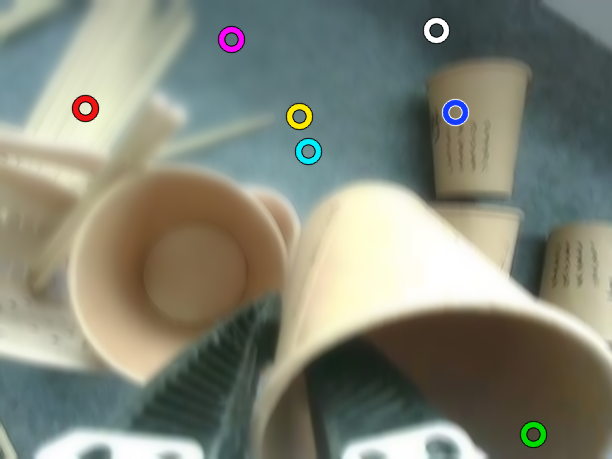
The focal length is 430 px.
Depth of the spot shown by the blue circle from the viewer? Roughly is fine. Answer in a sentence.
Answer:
The estimated depth of the spot shown by the blue circle from the camera is 31cm.
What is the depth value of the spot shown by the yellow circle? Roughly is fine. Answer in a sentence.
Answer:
The estimated depth of the spot shown by the yellow circle from the camera is 36cm.
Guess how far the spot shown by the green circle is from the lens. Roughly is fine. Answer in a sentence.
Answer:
The camera depth at the spot shown by the green circle is 11cm.
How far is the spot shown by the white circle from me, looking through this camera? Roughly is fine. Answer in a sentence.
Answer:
The camera sees the spot shown by the white circle at a depth of 39cm.
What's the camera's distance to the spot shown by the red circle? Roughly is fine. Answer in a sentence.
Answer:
The distance between the lens and the spot shown by the red circle is 33cm.
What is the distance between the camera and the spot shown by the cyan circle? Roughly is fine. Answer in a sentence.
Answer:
From where the picture was taken, the spot shown by the cyan circle is about 35cm away.
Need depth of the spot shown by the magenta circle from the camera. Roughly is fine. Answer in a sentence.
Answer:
Measured from the camera, the spot shown by the magenta circle is 36cm away.
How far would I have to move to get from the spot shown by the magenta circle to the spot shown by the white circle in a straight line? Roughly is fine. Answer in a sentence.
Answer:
Going straight from the spot shown by the magenta circle to the spot shown by the white circle covers 18cm.
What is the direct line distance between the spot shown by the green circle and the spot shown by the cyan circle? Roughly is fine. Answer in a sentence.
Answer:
Going straight from the spot shown by the green circle to the spot shown by the cyan circle covers 27cm.
